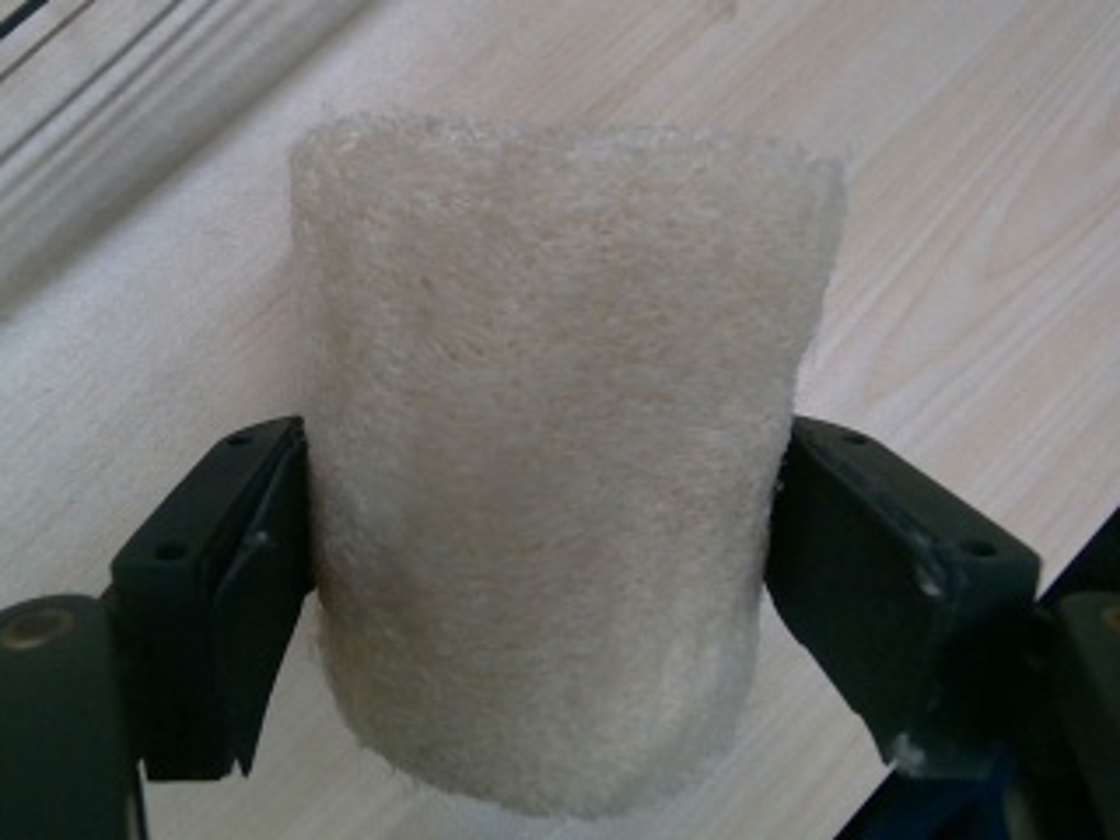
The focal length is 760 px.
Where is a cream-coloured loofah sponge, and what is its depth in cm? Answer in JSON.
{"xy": [565, 281], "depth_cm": 6.3}
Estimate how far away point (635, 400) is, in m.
0.067
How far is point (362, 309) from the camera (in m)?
0.068
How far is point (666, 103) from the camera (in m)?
0.138
